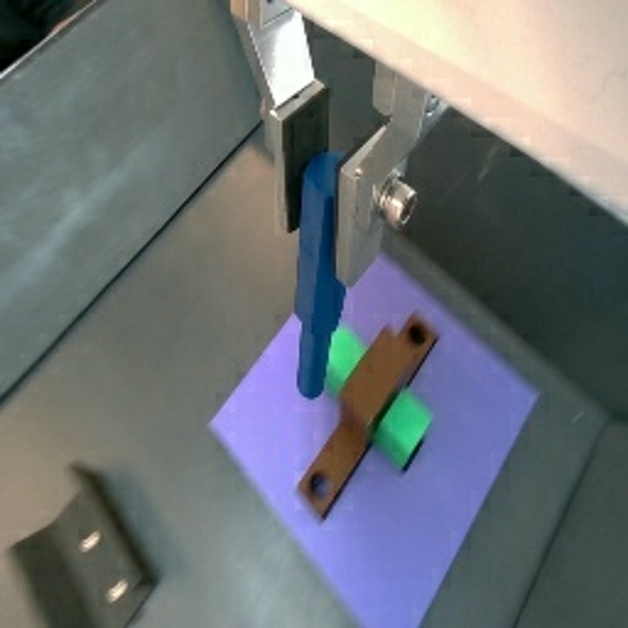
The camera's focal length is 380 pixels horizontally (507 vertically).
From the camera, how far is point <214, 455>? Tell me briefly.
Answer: Maybe 0.427 meters.
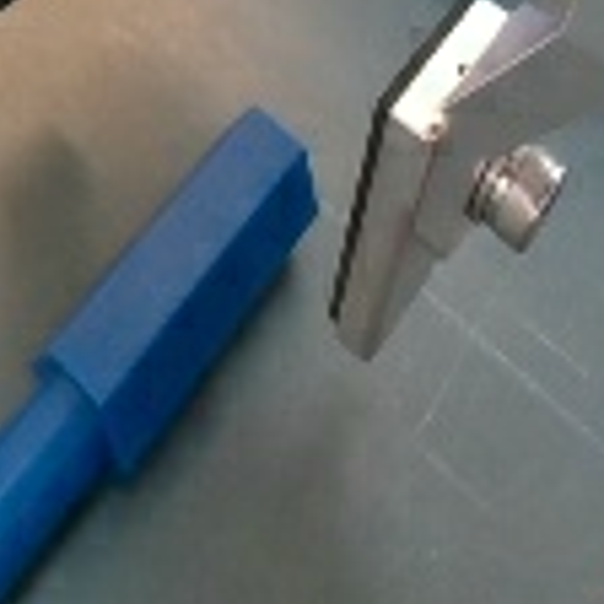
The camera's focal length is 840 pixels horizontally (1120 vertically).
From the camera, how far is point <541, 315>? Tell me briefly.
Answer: Maybe 0.176 meters.
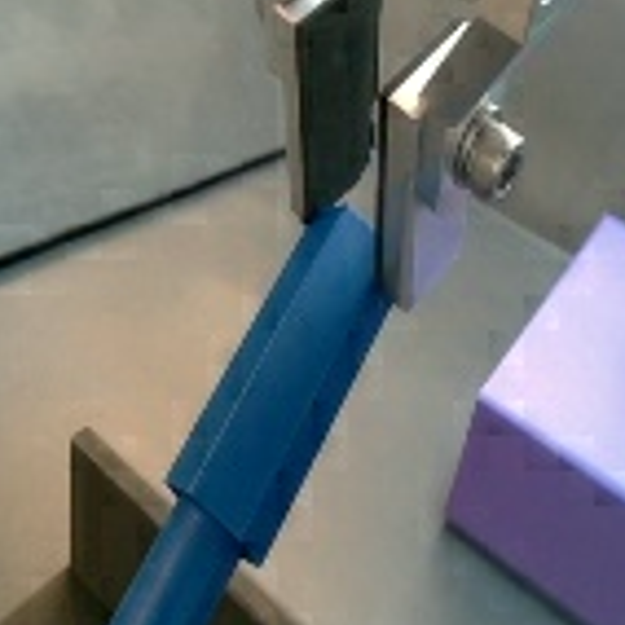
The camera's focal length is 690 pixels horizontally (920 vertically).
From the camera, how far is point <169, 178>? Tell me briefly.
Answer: Maybe 0.443 meters.
